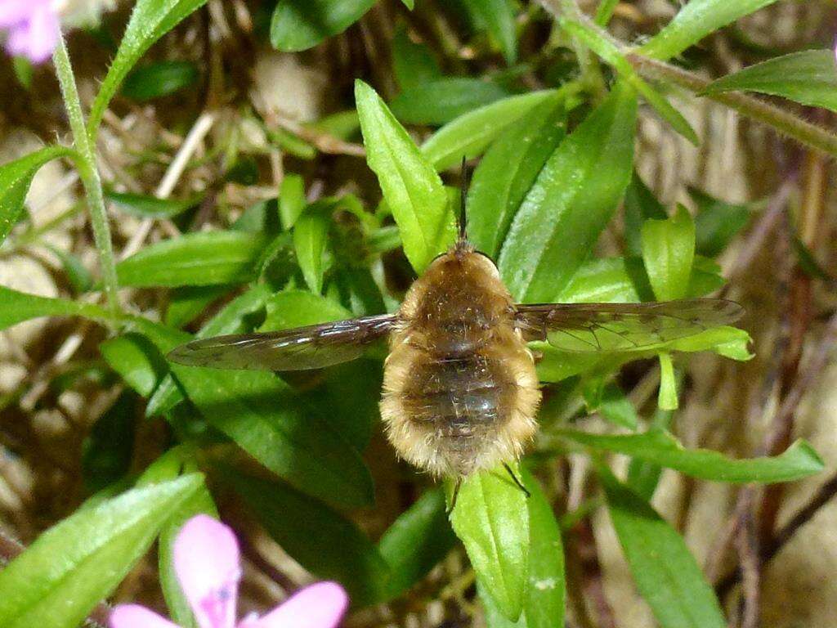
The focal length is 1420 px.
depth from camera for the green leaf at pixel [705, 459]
74 millimetres
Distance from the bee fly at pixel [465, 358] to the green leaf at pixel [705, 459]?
20 millimetres
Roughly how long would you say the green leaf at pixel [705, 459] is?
14 millimetres
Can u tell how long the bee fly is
25 millimetres
